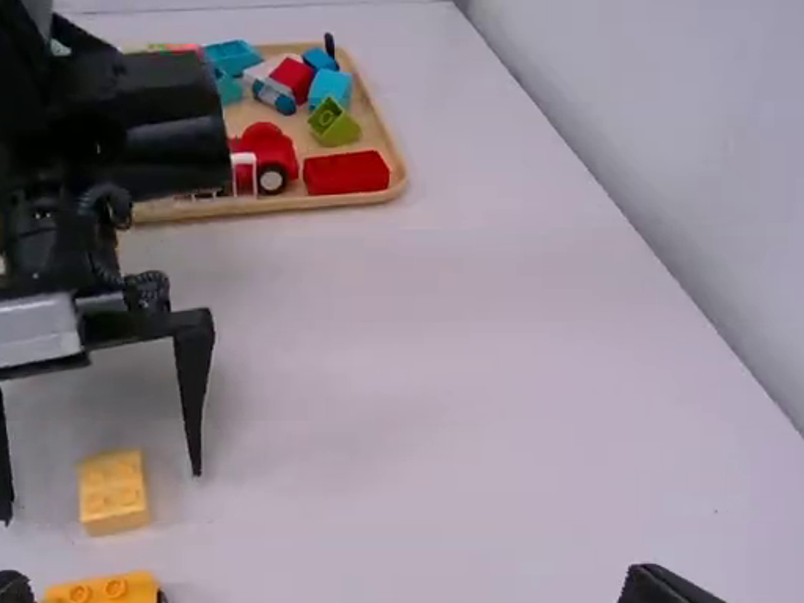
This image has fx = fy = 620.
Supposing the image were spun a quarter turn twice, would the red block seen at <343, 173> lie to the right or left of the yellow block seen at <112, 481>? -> left
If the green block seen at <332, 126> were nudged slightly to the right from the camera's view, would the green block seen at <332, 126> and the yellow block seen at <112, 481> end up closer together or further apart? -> further apart
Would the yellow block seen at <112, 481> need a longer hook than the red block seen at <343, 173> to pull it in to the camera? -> no
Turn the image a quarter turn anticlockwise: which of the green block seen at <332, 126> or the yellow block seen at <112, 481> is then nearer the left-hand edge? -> the green block
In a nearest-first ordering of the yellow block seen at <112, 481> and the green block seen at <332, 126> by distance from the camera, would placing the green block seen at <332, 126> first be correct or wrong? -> wrong
